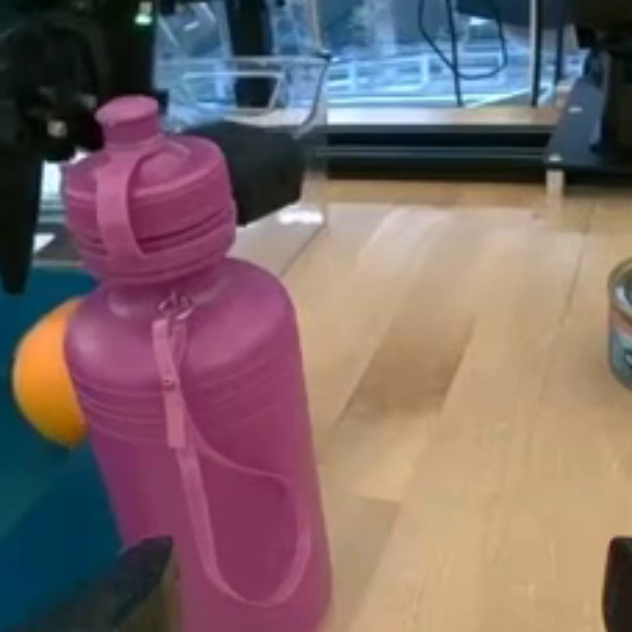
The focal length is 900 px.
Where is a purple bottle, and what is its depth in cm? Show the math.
Pixel: (200, 372)
Endpoints: (79, 398), (304, 366)
Size in pixels = sqrt((304 - 79)**2 + (398 - 366)**2) = 227 px
Real size ~ 6.9 cm
Depth = focal length * real size / size in pixels = 900 * 6.9 / 227 = 27.4 cm
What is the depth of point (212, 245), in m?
0.25
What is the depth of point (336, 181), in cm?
70.7
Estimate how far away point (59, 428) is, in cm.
40.7
